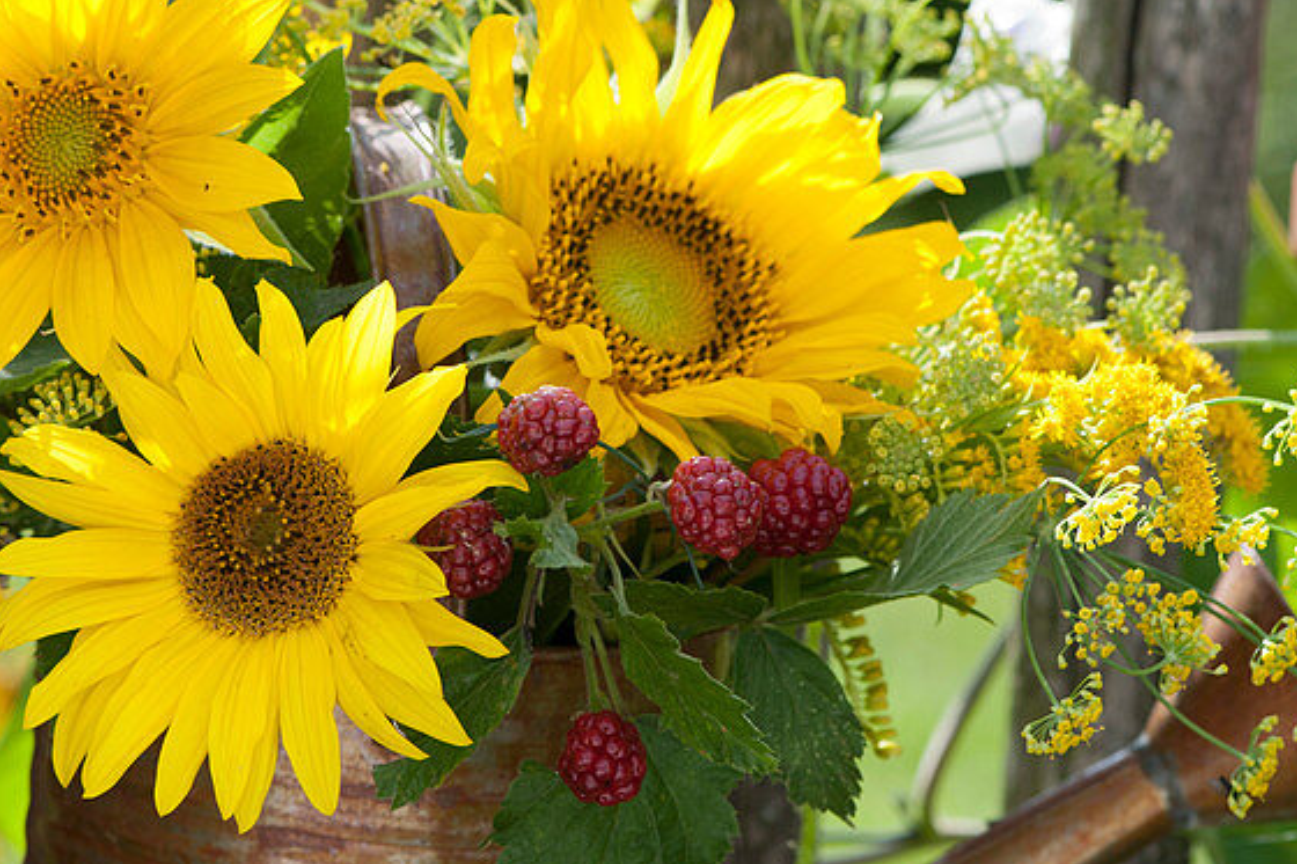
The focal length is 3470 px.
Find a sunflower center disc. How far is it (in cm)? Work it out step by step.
Pixel: (267, 540)
Edges: (209, 621), (325, 455)
Apparent size = √((325 - 209)² + (621 - 455)²) = 203 px
Actual size ≈ 3.7 cm
Depth = focal length · actual size / apparent size = 3470 · 3.7 / 203 = 63.2 cm
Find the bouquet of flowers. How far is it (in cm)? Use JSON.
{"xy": [496, 415], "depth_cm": 67.2}
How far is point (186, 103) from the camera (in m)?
0.649
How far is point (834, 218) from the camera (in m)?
0.672
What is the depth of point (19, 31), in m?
0.647
